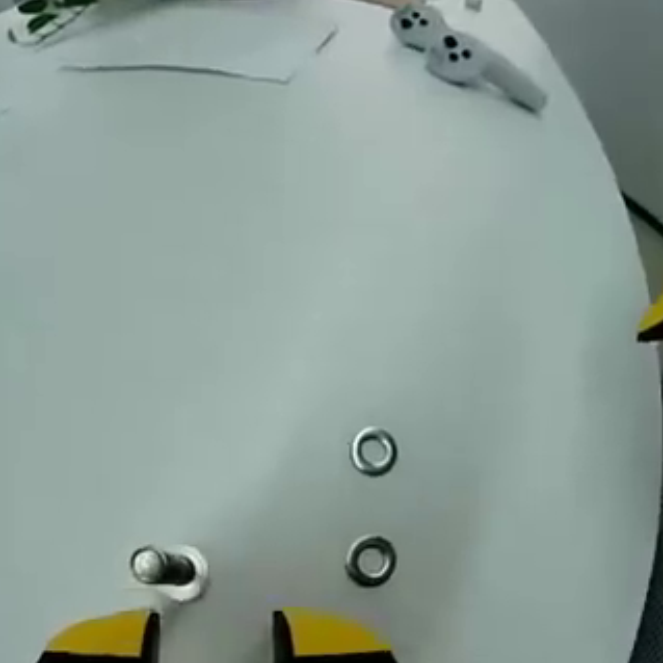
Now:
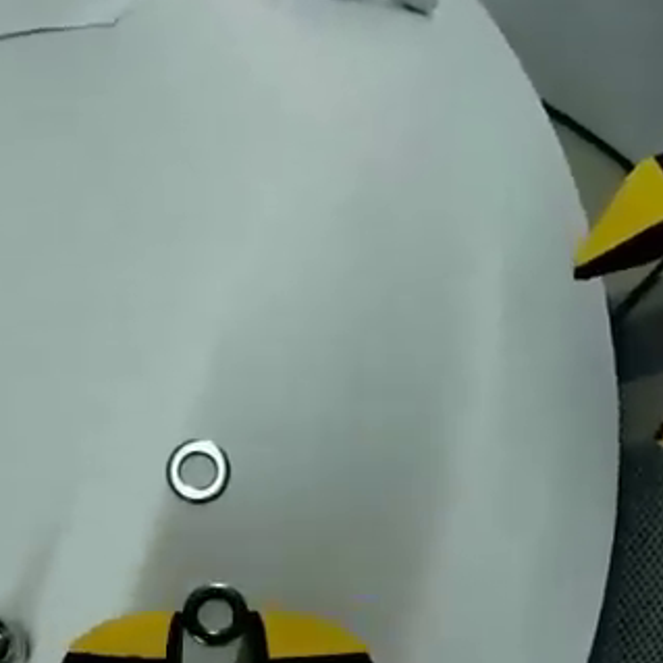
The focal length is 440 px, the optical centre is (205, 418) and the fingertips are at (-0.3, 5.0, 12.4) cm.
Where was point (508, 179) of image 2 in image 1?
[589, 262]
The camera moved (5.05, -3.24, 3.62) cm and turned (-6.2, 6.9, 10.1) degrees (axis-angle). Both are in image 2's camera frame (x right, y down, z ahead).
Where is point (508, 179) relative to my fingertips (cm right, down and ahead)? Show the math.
Same point in image 1: (589, 262)
Lens distortion: too large to triangulate
Depth ≈ 16.7 cm
Right of the camera ≈ 16.1 cm
Down from the camera ≈ -12.7 cm
From the fingertips = (right, down, depth) - fingertips = (16.1, -12.7, 16.7) - (-0.3, 5.0, 12.4) = (16.4, -17.7, 4.3) cm
Would closing now pinch that exact spot? no
